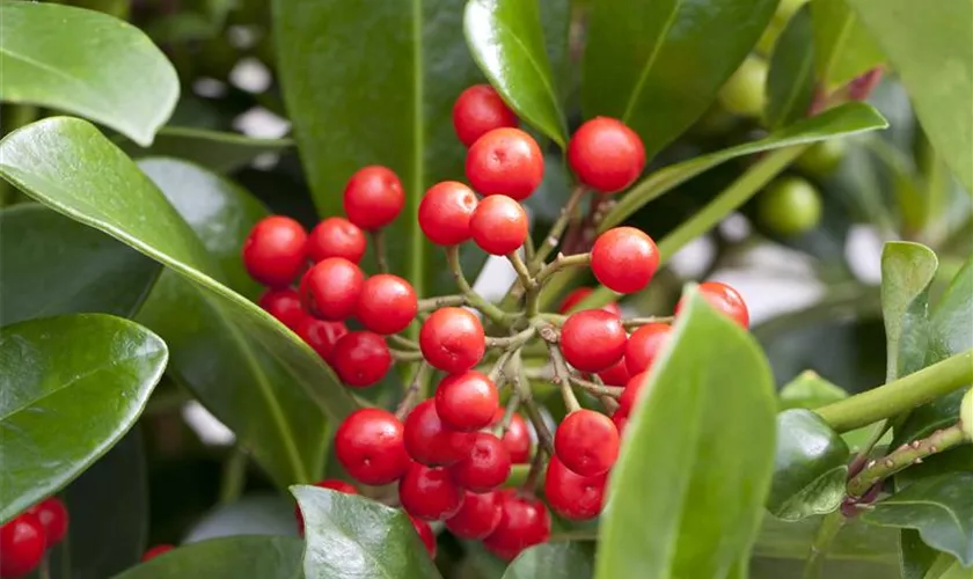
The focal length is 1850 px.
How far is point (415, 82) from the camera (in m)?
0.230
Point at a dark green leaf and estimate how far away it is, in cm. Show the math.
Pixel: (775, 140)
Edges: (601, 224), (875, 110)
Apparent size = √((875 - 601)² + (224 - 110)²) = 297 px
Real size ≈ 3.4 cm
Distance = focal length × real size / apparent size = 1850 × 3.4 / 297 = 21.2 cm
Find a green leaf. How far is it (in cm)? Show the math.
Pixel: (224, 335)
Edges: (168, 159), (286, 485)
Apparent size = √((286 - 168)² + (485 - 159)²) = 347 px
Real size ≈ 4.4 cm
Distance = focal length × real size / apparent size = 1850 × 4.4 / 347 = 23.5 cm
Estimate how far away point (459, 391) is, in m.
0.189
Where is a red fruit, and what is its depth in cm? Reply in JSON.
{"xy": [505, 163], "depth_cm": 19.8}
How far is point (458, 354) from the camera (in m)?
0.190
